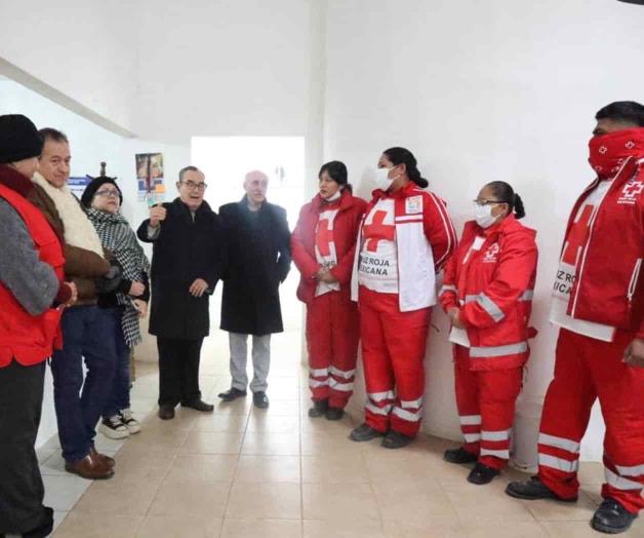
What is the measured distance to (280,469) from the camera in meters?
2.51

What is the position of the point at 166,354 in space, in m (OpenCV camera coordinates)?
(-0.95, 0.53, 3.10)

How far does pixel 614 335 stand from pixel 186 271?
2239mm

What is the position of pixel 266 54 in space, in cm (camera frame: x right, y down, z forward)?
(-46, -175, 414)

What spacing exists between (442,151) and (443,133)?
10 cm

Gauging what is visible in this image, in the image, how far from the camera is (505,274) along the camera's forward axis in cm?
227

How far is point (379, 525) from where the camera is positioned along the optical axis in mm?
2062

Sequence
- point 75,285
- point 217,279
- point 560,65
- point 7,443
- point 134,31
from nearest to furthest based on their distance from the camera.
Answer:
point 7,443
point 75,285
point 560,65
point 217,279
point 134,31

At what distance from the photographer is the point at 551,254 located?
258 centimetres

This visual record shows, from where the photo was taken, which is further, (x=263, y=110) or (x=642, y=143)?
(x=263, y=110)

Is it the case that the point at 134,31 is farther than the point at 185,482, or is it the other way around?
the point at 134,31

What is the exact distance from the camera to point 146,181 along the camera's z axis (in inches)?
163

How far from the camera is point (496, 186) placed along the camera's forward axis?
93.6 inches

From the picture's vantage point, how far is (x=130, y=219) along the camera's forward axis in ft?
13.9

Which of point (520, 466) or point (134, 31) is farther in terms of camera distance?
point (134, 31)

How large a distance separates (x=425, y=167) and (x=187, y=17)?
2507mm

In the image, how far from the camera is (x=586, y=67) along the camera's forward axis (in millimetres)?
2502

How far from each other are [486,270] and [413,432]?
3.43 ft

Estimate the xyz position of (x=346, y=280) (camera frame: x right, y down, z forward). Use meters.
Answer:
(0.14, 0.07, 2.98)

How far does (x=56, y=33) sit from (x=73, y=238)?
133cm

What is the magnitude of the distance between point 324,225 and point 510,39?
1.40 meters

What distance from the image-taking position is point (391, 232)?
271cm

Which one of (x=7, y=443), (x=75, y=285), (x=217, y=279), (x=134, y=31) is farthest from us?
(x=134, y=31)
